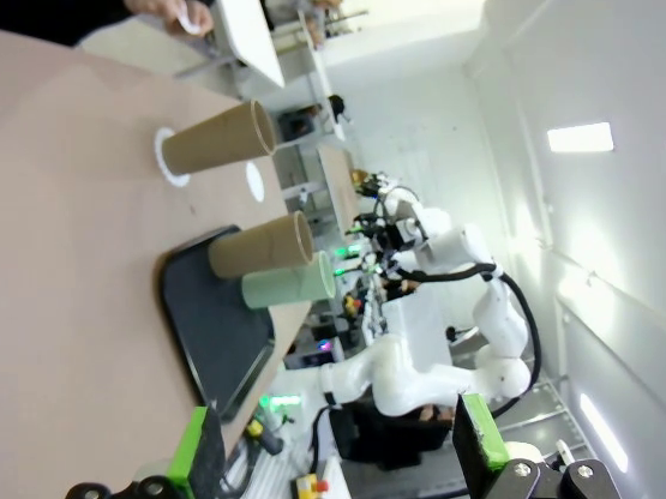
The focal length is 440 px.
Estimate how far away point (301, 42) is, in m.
3.66
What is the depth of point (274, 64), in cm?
162.7
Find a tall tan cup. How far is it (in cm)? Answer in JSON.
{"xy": [240, 134], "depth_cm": 59.0}
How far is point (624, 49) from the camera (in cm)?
175.3
